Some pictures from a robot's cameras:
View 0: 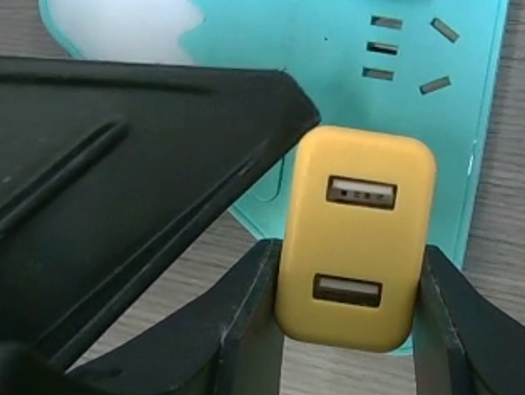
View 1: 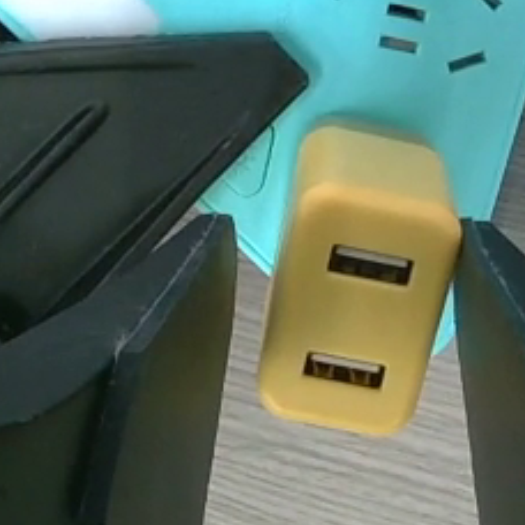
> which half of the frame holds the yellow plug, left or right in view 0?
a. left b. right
b
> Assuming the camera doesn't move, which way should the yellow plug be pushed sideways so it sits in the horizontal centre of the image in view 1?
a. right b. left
b
